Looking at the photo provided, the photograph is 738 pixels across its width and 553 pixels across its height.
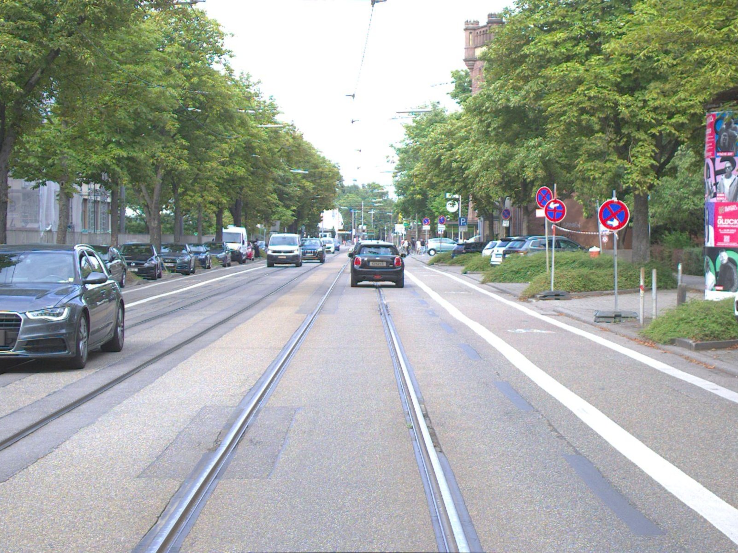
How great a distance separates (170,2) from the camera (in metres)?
34.5

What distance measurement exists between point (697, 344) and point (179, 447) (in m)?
12.6

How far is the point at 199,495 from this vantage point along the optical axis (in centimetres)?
939

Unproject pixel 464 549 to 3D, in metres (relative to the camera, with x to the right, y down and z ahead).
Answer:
(0.48, 1.35, 7.88)

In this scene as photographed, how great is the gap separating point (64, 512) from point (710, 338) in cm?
1560

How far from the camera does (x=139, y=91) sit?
156 ft

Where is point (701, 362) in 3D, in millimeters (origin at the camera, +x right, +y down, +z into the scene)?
(4335, 1121, 20609)

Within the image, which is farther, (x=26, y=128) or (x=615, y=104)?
(x=615, y=104)

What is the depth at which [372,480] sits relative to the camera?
32.4ft

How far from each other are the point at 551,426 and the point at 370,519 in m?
4.74

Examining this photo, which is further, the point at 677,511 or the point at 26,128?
the point at 26,128

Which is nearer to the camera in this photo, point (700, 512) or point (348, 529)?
point (348, 529)

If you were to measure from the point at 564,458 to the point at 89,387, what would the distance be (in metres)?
6.45

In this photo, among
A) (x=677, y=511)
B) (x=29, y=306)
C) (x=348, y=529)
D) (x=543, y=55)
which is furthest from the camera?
(x=543, y=55)

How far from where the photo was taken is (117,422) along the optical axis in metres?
12.9

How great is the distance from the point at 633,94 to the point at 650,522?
3401 centimetres

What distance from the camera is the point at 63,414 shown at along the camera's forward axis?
13.6 meters

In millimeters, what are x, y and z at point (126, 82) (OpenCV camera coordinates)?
(-7240, -5770, 47166)

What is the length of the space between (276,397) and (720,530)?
24.7 feet

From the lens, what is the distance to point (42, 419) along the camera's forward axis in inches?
517

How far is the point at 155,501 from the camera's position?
9027mm

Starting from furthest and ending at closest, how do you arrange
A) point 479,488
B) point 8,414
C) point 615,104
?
1. point 615,104
2. point 8,414
3. point 479,488

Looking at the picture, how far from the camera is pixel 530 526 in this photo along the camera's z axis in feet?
27.5
